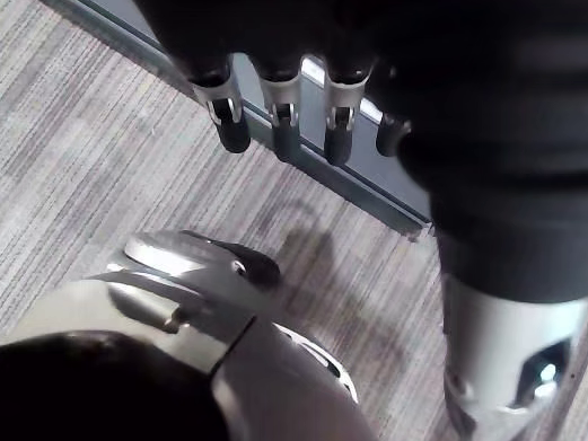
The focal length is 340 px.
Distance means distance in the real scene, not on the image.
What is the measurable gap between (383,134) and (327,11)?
0.100 meters

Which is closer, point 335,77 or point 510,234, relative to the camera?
point 510,234

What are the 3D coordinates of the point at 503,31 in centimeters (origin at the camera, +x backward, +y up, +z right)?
(-4.8, 2.7, 3.0)

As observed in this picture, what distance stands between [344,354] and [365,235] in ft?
0.676

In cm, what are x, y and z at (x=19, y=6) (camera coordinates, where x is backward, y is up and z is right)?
(-56.7, 32.1, -41.0)

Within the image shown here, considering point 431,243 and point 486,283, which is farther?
point 431,243

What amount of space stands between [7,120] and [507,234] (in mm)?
688

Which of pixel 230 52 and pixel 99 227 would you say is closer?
pixel 230 52

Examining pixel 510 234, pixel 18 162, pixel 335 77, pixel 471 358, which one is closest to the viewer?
pixel 510 234

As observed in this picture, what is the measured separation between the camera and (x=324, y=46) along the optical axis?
8.4 centimetres

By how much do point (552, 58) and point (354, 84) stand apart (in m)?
0.093

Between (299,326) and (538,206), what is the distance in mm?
535

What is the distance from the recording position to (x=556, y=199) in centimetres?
5.7

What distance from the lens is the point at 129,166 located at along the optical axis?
565mm

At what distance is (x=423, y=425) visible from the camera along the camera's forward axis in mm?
560

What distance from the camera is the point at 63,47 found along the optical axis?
0.568 m

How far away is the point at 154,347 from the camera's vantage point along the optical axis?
0.439ft

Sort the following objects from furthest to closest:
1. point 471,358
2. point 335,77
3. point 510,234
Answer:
point 335,77 > point 471,358 > point 510,234

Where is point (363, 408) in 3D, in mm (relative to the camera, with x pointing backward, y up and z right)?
(-559, -320, 119)

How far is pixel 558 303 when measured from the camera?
2.73 inches

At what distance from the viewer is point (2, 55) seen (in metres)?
0.559

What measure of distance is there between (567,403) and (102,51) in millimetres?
994

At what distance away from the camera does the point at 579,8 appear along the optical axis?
0.141 ft
